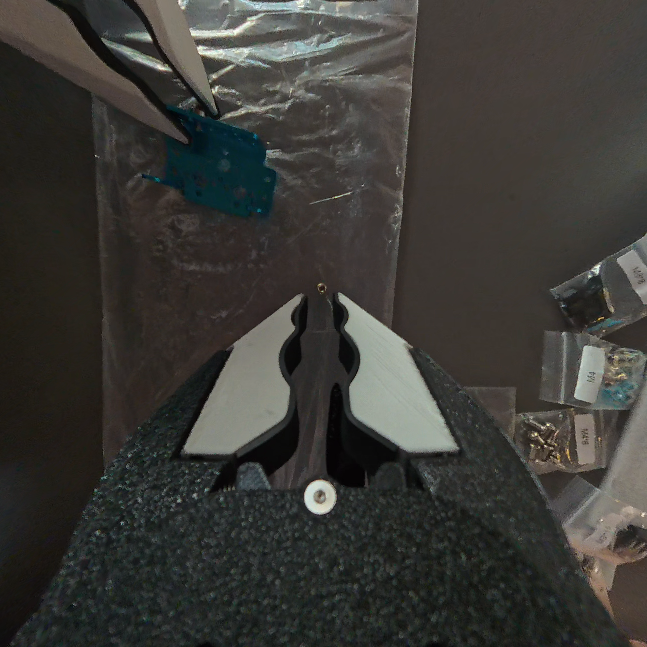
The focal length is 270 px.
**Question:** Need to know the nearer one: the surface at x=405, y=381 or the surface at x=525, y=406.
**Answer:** surface at x=405, y=381

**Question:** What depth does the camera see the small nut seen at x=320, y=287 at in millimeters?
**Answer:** 160

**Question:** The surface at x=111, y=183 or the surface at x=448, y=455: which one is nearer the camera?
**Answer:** surface at x=448, y=455

